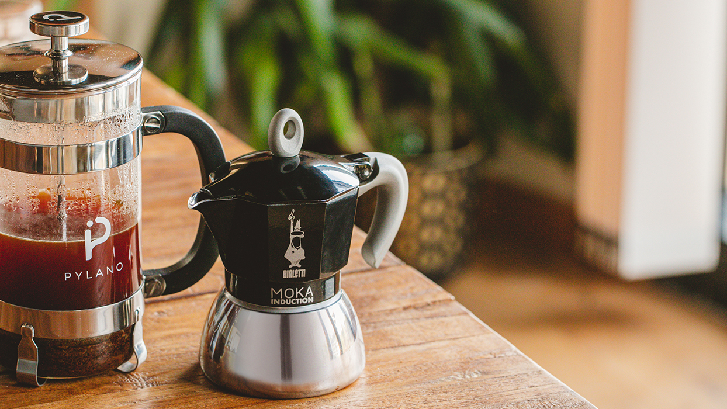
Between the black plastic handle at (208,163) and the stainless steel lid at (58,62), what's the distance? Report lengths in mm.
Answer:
119 millimeters.
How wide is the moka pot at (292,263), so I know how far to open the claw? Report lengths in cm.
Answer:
11.6 centimeters.
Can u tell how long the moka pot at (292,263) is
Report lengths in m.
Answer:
0.166 meters.
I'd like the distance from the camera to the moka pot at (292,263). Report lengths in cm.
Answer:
74.9 centimeters.
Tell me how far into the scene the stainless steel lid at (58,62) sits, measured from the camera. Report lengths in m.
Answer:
0.718 meters.
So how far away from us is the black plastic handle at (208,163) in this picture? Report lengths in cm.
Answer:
78.7 centimeters.
